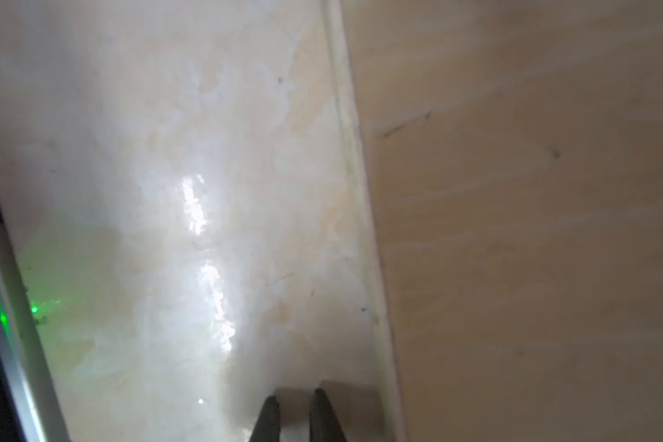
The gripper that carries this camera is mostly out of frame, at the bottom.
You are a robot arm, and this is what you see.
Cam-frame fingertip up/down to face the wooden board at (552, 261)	up
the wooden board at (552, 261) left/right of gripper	right
